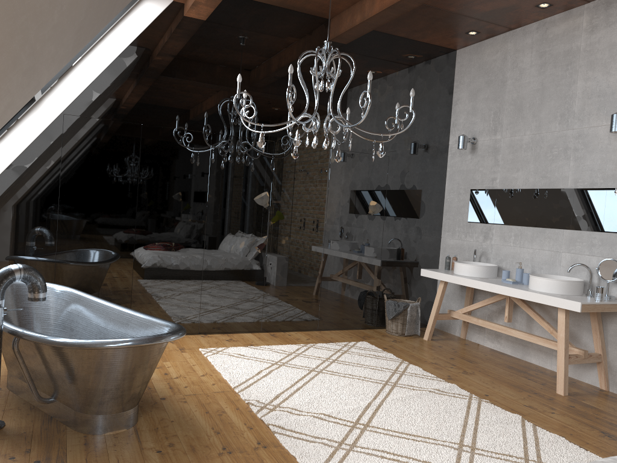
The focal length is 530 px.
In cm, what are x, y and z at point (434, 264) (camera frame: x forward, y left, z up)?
(649, -153, -40)

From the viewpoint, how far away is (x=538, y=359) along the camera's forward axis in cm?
510

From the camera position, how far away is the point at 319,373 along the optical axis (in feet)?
14.2

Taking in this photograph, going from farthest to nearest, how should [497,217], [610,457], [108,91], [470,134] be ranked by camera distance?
[470,134]
[497,217]
[108,91]
[610,457]

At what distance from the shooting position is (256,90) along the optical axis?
5406 millimetres

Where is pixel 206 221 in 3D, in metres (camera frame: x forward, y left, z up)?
(5.28, 1.00, 0.10)

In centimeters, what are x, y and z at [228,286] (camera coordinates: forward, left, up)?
(542, 81, -55)

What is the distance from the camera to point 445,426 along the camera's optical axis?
133 inches

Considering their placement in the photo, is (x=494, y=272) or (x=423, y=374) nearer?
(x=423, y=374)

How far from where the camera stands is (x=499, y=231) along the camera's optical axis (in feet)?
18.5

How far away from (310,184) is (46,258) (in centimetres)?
265

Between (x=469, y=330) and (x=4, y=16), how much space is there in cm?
544

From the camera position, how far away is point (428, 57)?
20.5 ft

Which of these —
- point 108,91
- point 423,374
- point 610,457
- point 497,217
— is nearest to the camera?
point 610,457

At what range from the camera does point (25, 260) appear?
4.64m

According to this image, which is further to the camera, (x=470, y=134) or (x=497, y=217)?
(x=470, y=134)

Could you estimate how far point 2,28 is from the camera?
165 centimetres

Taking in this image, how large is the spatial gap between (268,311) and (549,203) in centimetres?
298

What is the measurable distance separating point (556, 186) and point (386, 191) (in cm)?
181

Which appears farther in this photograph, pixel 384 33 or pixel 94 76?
pixel 384 33

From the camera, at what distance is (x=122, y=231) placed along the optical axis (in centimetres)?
495

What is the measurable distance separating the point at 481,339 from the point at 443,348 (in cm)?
58

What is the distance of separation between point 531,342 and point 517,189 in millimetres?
1553
